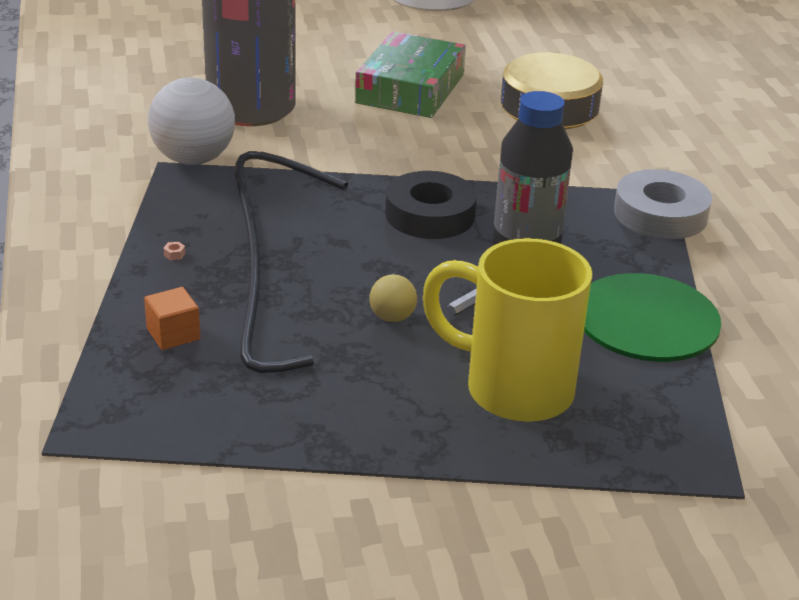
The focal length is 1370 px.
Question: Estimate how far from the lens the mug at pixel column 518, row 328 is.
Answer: 0.789 m.

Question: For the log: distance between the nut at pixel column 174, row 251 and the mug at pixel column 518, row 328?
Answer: 0.283 m.

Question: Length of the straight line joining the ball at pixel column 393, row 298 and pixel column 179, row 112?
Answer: 0.253 m.

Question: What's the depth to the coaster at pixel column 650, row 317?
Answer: 0.914 m.

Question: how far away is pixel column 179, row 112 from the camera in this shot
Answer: 1.023 m.

